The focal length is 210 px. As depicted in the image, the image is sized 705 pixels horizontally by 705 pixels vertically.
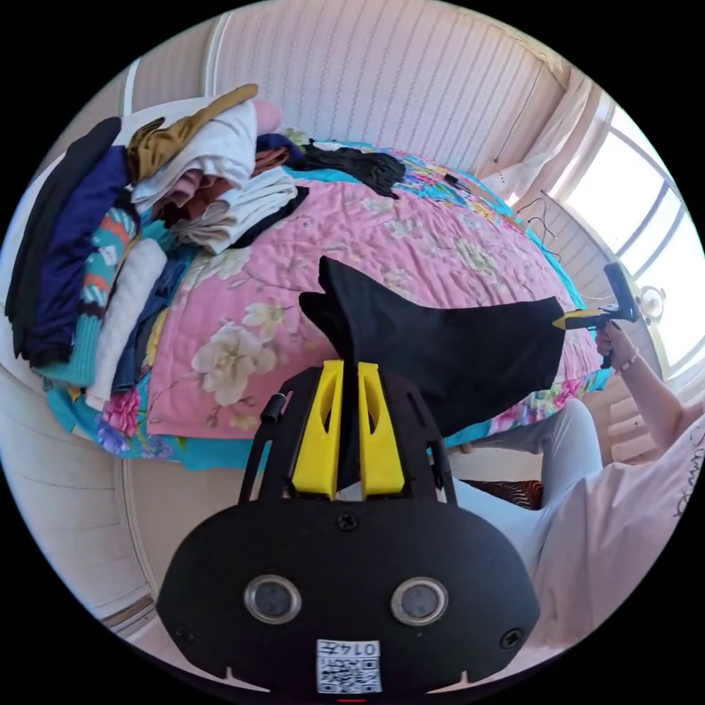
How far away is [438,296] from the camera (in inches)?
18.85

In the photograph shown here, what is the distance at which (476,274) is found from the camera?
1.883ft

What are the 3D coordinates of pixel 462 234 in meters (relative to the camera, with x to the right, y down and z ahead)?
(0.421, -0.497, 0.664)

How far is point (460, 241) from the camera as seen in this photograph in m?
0.642

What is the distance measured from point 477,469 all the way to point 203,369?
4.337ft

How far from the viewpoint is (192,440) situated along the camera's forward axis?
0.935 feet

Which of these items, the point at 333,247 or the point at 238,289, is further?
the point at 333,247

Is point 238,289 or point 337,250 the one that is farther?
point 337,250

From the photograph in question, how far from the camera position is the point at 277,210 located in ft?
1.591

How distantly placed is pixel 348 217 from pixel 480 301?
18.58 inches

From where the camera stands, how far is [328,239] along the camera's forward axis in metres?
0.486

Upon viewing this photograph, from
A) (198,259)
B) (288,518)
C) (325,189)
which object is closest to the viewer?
(288,518)

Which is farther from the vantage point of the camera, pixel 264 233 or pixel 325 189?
pixel 325 189

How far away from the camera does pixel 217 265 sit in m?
0.395

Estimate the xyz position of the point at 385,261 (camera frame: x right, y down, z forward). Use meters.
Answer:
(0.075, -0.252, 0.487)

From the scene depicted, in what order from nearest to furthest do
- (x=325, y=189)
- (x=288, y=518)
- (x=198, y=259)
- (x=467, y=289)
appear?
1. (x=288, y=518)
2. (x=198, y=259)
3. (x=467, y=289)
4. (x=325, y=189)

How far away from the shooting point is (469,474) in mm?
949

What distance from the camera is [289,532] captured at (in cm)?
4.2

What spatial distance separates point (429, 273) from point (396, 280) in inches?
5.00

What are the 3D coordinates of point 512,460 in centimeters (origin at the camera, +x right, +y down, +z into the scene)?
(101.0, 64.2, 101.5)

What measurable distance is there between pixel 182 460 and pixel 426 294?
64.4 centimetres

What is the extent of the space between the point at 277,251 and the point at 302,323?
23.9 centimetres

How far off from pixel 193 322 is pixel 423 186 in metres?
1.253
